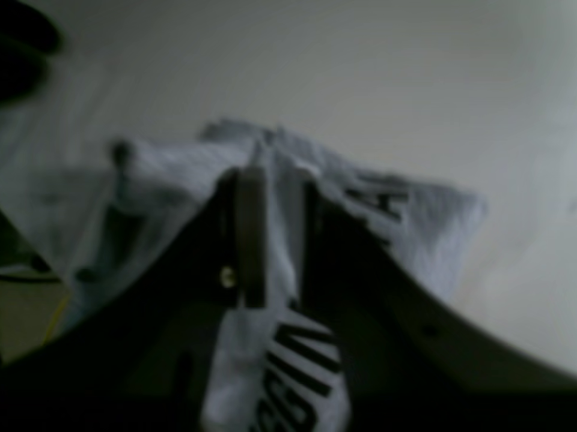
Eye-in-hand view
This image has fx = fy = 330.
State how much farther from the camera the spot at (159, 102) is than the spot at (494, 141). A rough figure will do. 59 mm
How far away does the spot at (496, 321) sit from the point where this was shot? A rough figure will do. 194 mm
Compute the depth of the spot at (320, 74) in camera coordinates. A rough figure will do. 253 mm
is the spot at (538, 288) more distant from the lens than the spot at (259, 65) no
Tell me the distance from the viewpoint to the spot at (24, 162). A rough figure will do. 285 mm
